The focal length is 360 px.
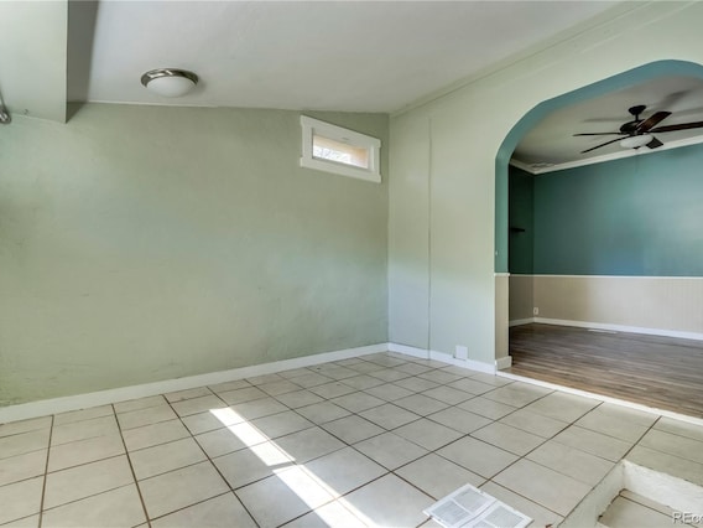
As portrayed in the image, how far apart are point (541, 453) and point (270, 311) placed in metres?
2.56

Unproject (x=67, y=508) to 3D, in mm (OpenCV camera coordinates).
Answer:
(-1266, 1090, 1625)

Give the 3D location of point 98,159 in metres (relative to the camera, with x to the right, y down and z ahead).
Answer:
(-1.95, -0.81, 2.80)

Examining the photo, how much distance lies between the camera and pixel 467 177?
3760 millimetres

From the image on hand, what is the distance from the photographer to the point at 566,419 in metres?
2.51

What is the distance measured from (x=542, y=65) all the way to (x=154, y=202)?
3.55 meters

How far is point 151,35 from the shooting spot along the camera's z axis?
84.0 inches

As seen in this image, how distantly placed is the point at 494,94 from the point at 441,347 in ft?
8.78

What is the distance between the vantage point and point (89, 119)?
2.77 metres

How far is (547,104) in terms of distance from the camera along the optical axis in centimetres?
318

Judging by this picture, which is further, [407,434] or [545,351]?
[545,351]

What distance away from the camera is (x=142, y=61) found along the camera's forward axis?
7.75ft

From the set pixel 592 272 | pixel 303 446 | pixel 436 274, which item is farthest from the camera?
pixel 592 272

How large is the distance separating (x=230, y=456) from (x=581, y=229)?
22.2ft

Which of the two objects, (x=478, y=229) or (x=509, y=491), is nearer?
(x=509, y=491)

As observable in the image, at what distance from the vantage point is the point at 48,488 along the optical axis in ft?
5.80

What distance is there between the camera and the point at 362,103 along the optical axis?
396 centimetres

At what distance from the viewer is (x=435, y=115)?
4.05 metres

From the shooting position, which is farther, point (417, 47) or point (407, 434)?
point (417, 47)

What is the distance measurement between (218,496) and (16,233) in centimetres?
231

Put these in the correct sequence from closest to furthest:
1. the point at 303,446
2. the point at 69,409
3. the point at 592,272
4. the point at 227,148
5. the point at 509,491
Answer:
1. the point at 509,491
2. the point at 303,446
3. the point at 69,409
4. the point at 227,148
5. the point at 592,272

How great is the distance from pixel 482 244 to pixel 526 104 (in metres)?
1.34

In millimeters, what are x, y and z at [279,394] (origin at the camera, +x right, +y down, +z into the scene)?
(-609, 1099, 3044)
